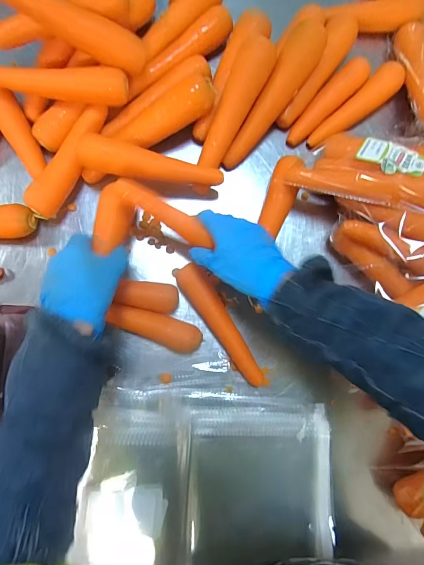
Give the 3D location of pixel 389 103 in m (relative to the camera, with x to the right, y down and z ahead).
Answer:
(0.272, -0.275, 0.532)

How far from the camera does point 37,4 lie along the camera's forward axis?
37.4 centimetres

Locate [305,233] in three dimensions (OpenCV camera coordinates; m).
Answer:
(0.137, -0.072, 0.506)

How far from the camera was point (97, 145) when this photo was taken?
0.430m

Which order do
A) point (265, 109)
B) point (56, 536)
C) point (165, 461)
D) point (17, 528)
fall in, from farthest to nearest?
point (265, 109)
point (165, 461)
point (56, 536)
point (17, 528)

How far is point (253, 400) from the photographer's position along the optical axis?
18.72 inches

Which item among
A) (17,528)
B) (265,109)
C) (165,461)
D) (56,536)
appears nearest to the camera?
(17,528)

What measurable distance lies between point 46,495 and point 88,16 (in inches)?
19.42

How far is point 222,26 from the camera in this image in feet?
1.600

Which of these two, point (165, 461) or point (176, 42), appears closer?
point (165, 461)

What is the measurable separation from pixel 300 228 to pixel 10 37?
0.452 meters

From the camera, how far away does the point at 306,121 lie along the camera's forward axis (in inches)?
19.41

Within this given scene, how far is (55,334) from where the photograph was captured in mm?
298

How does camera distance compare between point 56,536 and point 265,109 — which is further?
point 265,109

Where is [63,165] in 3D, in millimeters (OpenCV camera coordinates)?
(-192, -151, 450)

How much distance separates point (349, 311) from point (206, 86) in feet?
1.095

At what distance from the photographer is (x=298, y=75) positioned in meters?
0.459

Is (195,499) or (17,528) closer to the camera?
(17,528)

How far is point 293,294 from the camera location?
32.3 centimetres

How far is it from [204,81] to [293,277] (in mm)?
292

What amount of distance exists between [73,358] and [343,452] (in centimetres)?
48.8

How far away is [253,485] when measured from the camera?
47.4 cm

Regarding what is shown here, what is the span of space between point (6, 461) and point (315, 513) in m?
0.391
